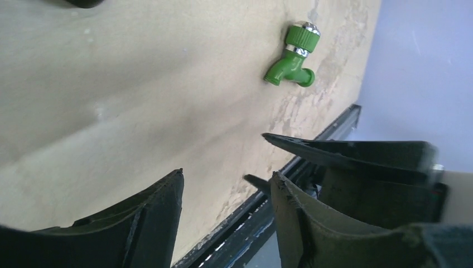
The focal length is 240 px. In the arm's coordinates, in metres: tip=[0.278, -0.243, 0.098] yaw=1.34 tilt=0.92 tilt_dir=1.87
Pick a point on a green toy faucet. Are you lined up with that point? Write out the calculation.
Green toy faucet: pixel (303, 37)
Going straight down, the gripper lands at: (150, 134)
Error right in the image ≈ 0.192 m
Error up in the image ≈ 0.074 m
Image right, in the arm's axes = (cos(yaw), sin(yaw)) = (cos(1.34), sin(1.34)) = (0.229, 0.973)
Image up, in the arm's axes = (-sin(yaw), cos(yaw)) = (-0.973, 0.229)
Move = error right × image right + error up × image up = 0.192 × (0.229, 0.973) + 0.074 × (-0.973, 0.229) = (-0.028, 0.204) m
Goal = tip + move = (0.278, -0.243) + (-0.028, 0.204) = (0.250, -0.039) m
Length of the move = √((-0.028)² + 0.204²) = 0.206 m
Lined up (within 0.02 m)? 0.206 ≥ 0.02, so no
